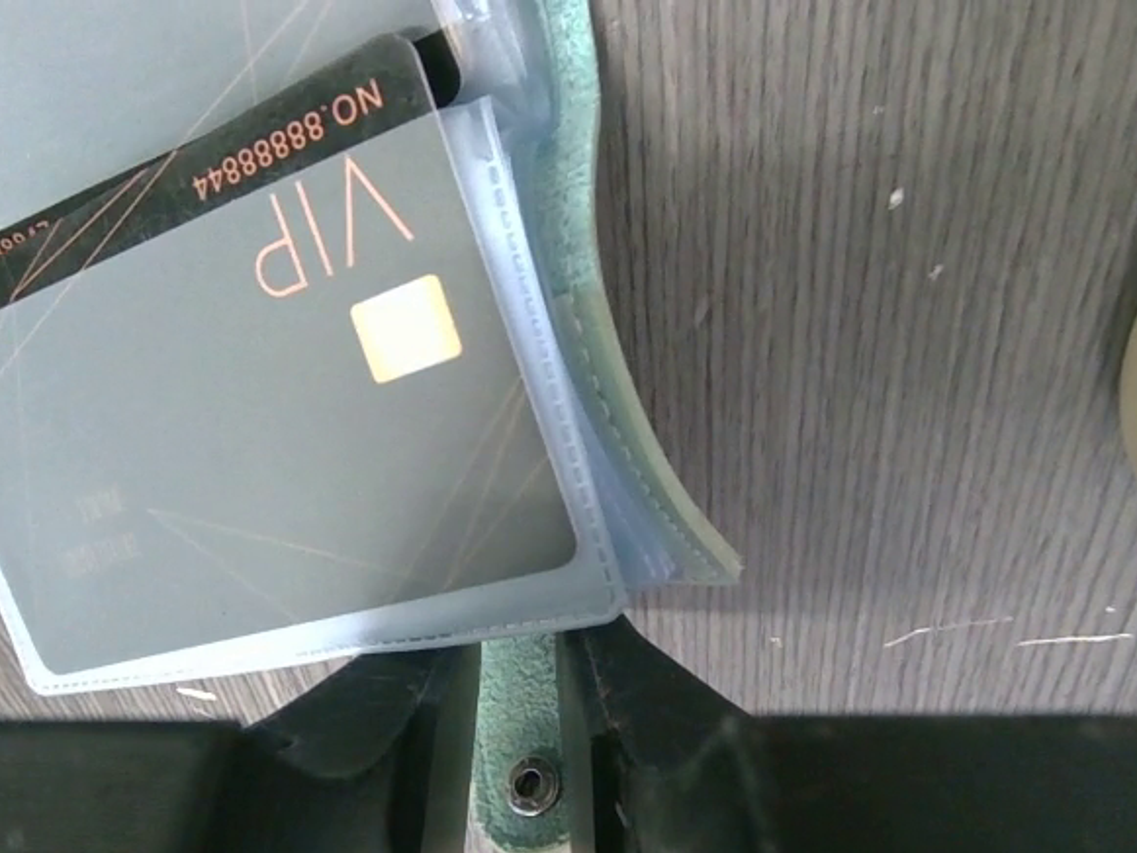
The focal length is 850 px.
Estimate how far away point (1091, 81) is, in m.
0.09
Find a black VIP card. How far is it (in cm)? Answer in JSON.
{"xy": [231, 421], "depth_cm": 9.5}
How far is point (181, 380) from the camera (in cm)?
9.6
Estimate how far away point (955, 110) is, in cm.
9.7
